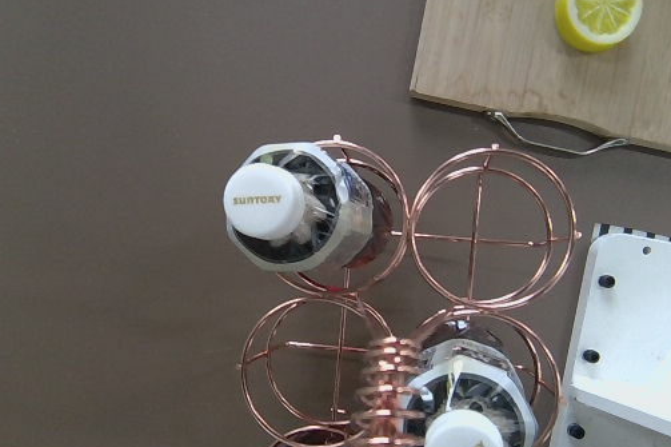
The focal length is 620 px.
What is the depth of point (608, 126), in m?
0.501
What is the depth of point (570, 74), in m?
0.495
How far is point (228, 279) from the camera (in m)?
0.502
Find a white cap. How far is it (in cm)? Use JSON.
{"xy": [262, 198], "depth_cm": 28.8}
